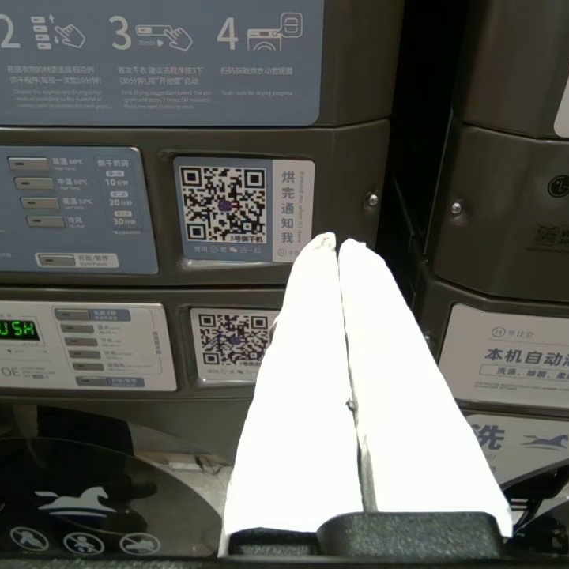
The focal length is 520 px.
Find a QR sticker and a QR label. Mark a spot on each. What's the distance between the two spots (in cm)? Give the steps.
QR sticker: pixel (224, 192), depth ≈ 37.9 cm
QR label: pixel (231, 329), depth ≈ 45.8 cm
Difference in the image plane ≈ 10.6 cm
Depth difference = 45.8 - 37.9 = 7.9 cm
Distance = √(difference in the image plane² + depth difference²) = √(10.6² + 7.9²) = 13.2 cm
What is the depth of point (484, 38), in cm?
33.3
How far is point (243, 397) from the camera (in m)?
0.509
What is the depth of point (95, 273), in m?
0.415
